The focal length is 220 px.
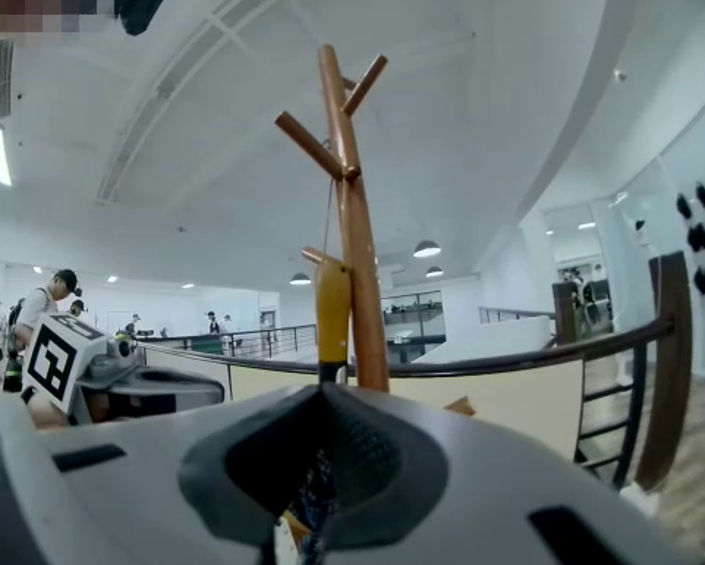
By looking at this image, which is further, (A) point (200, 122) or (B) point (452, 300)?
(B) point (452, 300)

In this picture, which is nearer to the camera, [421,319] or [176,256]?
[176,256]

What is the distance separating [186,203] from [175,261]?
1226 mm

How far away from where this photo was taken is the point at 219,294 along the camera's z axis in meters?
5.991

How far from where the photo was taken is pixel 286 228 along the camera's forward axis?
511.2 cm

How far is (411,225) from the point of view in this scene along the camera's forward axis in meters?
5.623

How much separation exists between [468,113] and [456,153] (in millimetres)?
822

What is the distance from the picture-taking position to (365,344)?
0.211 metres

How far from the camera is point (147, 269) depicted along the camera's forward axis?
124.93 inches

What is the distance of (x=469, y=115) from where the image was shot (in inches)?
97.41

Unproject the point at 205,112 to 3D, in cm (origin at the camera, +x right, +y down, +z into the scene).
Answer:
(-165.8, -199.6, 181.5)

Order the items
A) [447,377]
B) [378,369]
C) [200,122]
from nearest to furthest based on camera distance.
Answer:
[378,369] → [447,377] → [200,122]

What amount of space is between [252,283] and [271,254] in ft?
3.072

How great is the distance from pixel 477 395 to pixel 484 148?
304.8 cm

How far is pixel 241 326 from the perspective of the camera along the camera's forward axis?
19.498 feet

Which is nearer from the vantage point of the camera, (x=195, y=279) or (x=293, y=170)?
(x=293, y=170)

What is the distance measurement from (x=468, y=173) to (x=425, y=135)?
147.9 centimetres

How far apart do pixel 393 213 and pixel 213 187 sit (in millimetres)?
3867

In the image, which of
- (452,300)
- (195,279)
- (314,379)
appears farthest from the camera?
(452,300)

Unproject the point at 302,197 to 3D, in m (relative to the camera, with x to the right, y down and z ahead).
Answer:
(-0.943, -1.650, 4.010)

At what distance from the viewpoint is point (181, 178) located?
2.727 m

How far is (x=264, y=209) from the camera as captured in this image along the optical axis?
13.659 ft

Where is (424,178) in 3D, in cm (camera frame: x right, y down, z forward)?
(138.8, -193.1, 387.4)
